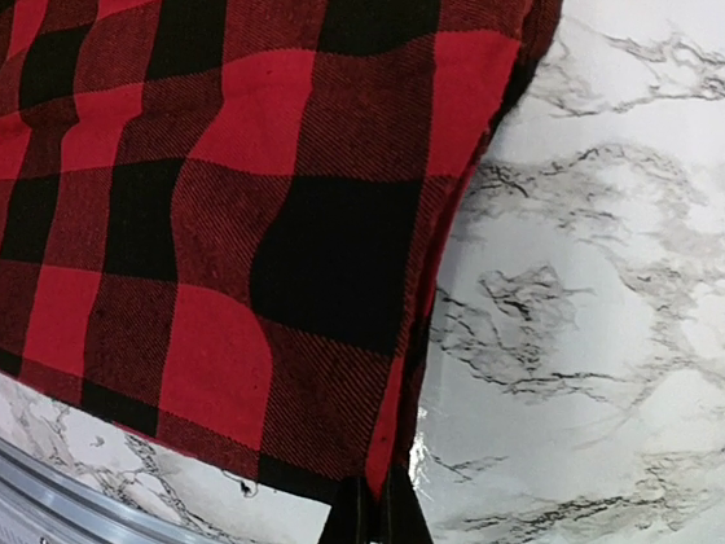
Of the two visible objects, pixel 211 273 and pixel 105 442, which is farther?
pixel 105 442

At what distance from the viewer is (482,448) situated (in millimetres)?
142

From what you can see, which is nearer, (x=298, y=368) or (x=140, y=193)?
(x=298, y=368)

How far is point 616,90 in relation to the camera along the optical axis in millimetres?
118

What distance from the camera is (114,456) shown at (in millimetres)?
184

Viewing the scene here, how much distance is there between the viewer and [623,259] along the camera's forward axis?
12.4cm

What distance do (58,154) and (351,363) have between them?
153 millimetres

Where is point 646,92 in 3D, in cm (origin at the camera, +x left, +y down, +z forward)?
(-9.1, -5.7, 11.5)

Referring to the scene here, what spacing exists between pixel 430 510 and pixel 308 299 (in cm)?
9.8

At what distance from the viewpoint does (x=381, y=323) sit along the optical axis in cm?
10.7

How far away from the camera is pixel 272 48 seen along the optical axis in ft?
0.413

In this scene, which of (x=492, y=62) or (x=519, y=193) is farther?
(x=519, y=193)

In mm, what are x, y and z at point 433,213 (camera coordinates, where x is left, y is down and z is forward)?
(-17, -14, 106)

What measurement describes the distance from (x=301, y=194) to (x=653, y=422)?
139 millimetres

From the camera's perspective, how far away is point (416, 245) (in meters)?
0.106

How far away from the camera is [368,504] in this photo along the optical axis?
0.279ft

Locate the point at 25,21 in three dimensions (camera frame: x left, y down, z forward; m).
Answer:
(0.175, -0.130, 0.160)

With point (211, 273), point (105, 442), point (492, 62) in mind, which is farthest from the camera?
point (105, 442)

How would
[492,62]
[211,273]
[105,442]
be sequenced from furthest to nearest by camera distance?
[105,442], [211,273], [492,62]

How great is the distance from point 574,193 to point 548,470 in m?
0.094

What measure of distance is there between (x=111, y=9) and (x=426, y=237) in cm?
16.6

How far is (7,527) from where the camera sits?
0.786ft

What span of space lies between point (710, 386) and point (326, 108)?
15.8 centimetres
